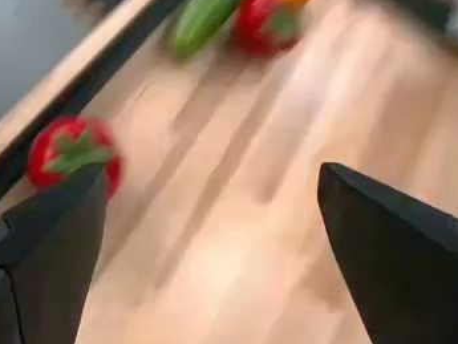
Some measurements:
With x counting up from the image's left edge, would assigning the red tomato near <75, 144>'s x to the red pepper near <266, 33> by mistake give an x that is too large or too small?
too small

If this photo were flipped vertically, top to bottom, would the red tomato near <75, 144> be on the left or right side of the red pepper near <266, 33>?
left

